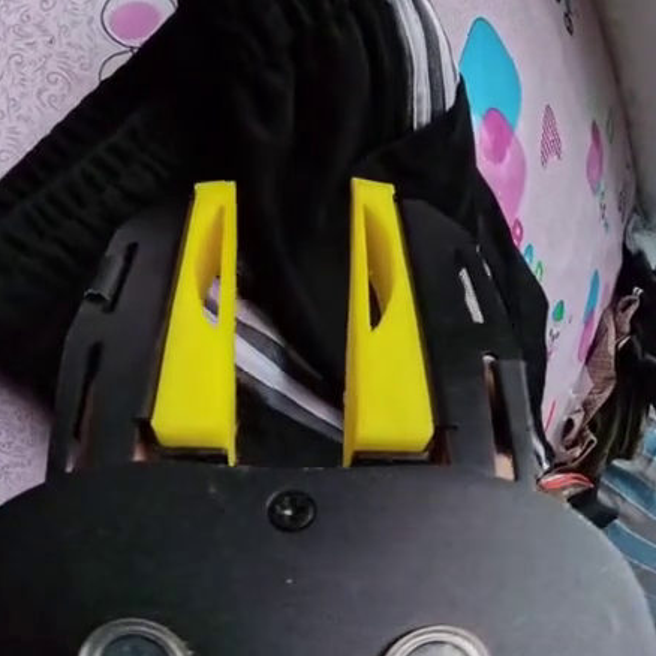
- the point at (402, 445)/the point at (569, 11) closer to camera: the point at (402, 445)
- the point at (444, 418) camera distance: 3 inches
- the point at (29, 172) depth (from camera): 5 inches
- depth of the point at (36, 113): 5 inches
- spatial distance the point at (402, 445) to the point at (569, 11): 30 inches
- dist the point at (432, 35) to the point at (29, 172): 7 inches
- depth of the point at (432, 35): 7 inches
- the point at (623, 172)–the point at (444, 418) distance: 48 inches
